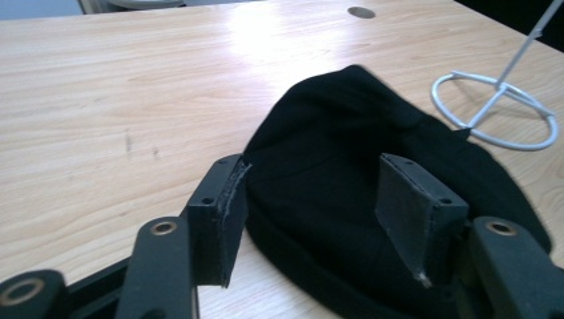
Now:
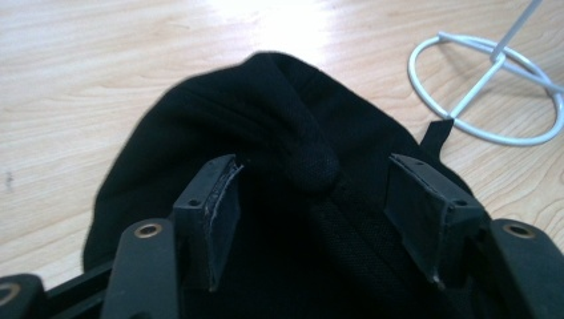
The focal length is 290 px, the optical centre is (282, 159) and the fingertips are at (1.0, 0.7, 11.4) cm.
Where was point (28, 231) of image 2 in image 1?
[173, 185]
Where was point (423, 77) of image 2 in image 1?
[443, 101]
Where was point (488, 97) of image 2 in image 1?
[496, 117]
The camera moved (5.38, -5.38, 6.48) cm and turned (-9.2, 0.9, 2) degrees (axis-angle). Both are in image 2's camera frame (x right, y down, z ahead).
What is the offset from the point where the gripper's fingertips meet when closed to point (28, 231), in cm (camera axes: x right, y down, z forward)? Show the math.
In image 1: (173, 185)
Lens distortion: small
Corrected for the turn = (173, 185) rotated by (9.2, -0.9, -2) degrees = (168, 142)
Parallax in x = 168 - 28 = 140 px
Pixels from centre = 168 - 282 = -114 px
Depth = (focal length * move right - pixels from centre * move ahead) / parallax = (290 * 5.38 - (-114) * 6.48) / 140 = (1560.2 - (-738.72)) / 140 = 2298.92 / 140 = 16.4 cm
Right of the camera = (x - centre x) * depth / focal length = (28 - 282) * 16.4 / 290 = -14.4 cm
Down from the camera = (y - centre y) * depth / focal length = (231 - 159) * 16.4 / 290 = 4.1 cm
Offset = (right, down, depth) - fingertips = (-14.4, 4.1, 16.4) - (1.0, 0.7, 11.4) = (-15.4, 3.4, 5.0) cm
Between the fingers? no
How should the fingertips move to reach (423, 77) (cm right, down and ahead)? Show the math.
In image 1: (443, 101)
Lens distortion: small
Corrected for the turn = (443, 101) rotated by (9.2, -0.9, -2) degrees = (442, 45)
Parallax in y = 45 - 77 = -32 px
Pixels from centre = 45 - 159 = -114 px
Depth = (focal length * move down - pixels from centre * move ahead) / parallax = (290 * (-5.38) - (-114) * 6.48) / (-32) = (-1560.2 - (-738.72)) / (-32) = -821.48 / (-32) = 25.7 cm
Right of the camera = (x - centre x) * depth / focal length = (423 - 282) * 25.7 / 290 = 12.5 cm
Down from the camera = (y - centre y) * depth / focal length = (77 - 159) * 25.7 / 290 = -7.3 cm
Offset = (right, down, depth) - fingertips = (12.5, -7.3, 25.7) - (1.0, 0.7, 11.4) = (11.5, -8.0, 14.3) cm
Between the fingers? no
